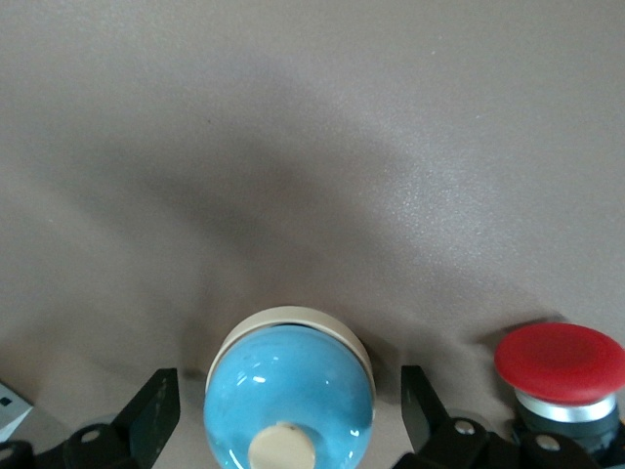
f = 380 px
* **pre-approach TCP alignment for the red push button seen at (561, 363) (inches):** right 3.4; up 1.0
